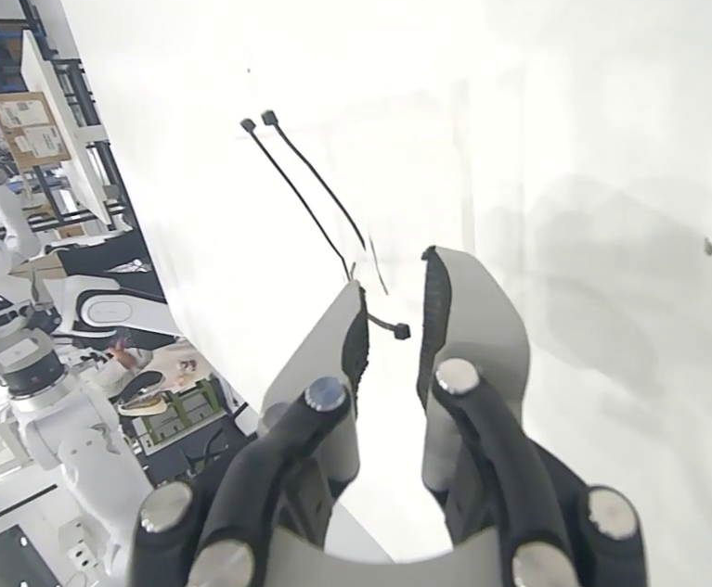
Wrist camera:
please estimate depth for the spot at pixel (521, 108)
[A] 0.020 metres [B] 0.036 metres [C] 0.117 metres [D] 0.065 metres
C

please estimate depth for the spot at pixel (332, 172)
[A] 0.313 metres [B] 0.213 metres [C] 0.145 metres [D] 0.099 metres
B

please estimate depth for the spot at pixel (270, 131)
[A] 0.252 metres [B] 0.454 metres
A

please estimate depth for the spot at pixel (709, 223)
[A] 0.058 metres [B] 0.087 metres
B

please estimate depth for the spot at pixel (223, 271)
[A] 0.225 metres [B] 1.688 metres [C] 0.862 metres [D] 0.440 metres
D

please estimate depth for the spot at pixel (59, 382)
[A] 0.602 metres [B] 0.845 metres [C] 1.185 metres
A

